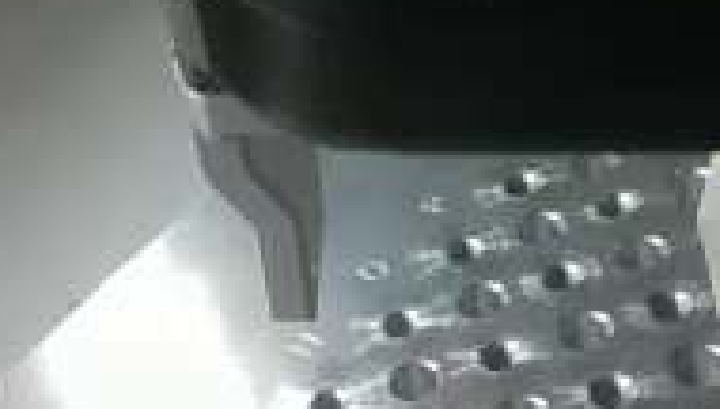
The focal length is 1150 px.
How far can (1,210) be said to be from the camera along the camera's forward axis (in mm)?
1533

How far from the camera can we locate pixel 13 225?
1497mm

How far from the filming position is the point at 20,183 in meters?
1.58

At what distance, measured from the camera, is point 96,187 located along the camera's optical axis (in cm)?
153.5

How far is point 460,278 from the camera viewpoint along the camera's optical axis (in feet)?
0.66

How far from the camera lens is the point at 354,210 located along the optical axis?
0.22 metres

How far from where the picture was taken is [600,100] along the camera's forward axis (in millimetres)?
88

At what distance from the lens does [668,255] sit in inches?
7.49

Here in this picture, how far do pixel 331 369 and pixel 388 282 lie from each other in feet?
0.07

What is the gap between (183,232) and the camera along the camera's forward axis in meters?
0.23

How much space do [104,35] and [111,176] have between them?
16.45 inches

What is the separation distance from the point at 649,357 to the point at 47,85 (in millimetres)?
1719

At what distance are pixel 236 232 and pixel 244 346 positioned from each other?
33 millimetres

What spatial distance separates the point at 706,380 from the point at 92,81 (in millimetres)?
1680

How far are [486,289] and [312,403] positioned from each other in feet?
0.12

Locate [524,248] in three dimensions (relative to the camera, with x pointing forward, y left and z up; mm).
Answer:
(201, -29, -8)

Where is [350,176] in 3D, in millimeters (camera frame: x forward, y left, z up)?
(232, 2, 6)

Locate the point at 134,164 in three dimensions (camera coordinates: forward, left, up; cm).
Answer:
(156.6, 30.1, 5.3)
